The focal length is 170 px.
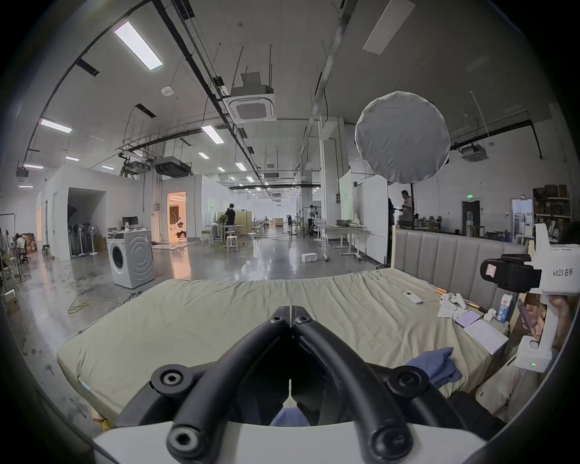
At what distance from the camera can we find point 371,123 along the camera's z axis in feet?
3.653

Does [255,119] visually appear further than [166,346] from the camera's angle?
Yes

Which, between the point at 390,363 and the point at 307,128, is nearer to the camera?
the point at 390,363

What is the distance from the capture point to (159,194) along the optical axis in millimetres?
6399

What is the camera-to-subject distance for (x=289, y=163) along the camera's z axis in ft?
28.148

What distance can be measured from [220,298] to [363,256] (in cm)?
372.6

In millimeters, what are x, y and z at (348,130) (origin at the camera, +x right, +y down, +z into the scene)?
(2503, -4424, 6323)

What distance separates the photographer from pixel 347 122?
6230mm

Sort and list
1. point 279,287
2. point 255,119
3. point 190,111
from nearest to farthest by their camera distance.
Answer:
point 279,287 < point 255,119 < point 190,111

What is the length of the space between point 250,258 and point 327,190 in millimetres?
3955

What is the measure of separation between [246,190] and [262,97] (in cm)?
546.2

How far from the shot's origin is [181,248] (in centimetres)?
526.3

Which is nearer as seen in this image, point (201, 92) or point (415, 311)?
point (415, 311)

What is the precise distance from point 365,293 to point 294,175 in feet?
26.742

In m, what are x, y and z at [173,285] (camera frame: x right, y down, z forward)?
(-0.878, 0.395, 1.071)

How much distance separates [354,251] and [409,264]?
3.297m

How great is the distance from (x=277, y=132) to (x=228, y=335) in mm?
8283

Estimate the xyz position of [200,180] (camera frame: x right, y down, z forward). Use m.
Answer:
(-3.928, -2.299, 6.700)

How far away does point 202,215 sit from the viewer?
6844mm

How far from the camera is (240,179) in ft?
26.179

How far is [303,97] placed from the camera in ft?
15.784

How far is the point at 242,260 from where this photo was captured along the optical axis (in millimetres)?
3946

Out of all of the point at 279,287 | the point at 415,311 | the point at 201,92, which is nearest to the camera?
the point at 415,311
